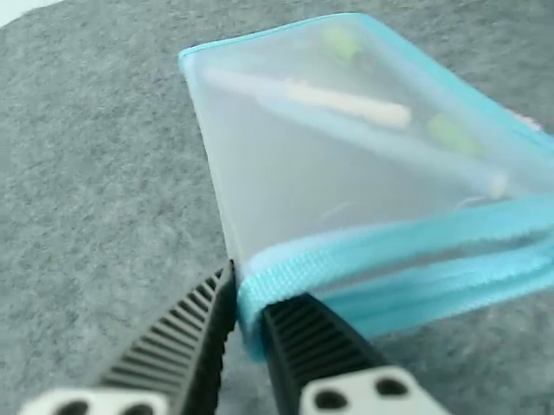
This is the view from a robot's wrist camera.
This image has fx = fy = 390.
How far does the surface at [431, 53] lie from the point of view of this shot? ~22.0 centimeters
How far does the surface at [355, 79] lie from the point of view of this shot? ~21.3 centimeters
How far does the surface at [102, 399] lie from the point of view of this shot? ~7.1 centimeters
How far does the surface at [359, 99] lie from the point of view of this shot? ~20.5 centimeters
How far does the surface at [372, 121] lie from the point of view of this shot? ~19.6 centimeters
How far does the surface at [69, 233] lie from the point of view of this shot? ~21.5 centimeters
